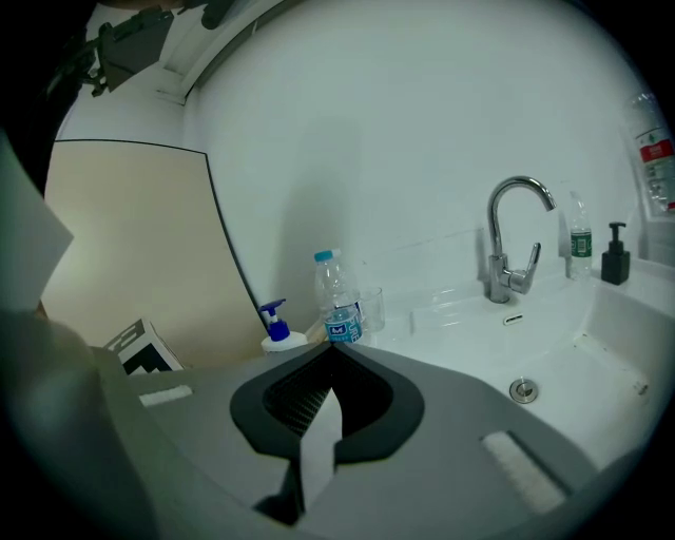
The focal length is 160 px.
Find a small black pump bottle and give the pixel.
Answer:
[614, 256]

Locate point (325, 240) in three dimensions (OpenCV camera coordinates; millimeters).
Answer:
(-38, -80, 483)

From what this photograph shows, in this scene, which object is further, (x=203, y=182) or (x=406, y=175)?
(x=203, y=182)

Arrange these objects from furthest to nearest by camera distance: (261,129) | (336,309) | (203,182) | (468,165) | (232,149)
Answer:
(203,182) > (232,149) > (261,129) > (468,165) > (336,309)

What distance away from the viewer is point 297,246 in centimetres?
52.4

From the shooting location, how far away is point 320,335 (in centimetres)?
35.2

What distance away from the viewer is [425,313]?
0.360 meters

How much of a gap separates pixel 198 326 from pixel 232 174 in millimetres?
661

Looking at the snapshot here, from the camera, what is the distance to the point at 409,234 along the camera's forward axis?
391mm

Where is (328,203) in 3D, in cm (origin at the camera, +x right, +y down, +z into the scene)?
(-2.7, -19.1, 45.5)

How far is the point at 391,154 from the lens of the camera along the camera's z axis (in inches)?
14.24

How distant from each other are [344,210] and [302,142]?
0.934ft

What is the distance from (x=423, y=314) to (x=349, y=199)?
364 millimetres

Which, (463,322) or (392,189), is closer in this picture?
(463,322)

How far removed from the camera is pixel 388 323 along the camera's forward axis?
15.69 inches

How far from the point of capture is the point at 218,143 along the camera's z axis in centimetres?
61.1

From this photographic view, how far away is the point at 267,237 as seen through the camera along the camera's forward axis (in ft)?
1.871

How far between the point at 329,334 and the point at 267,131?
29.03 inches
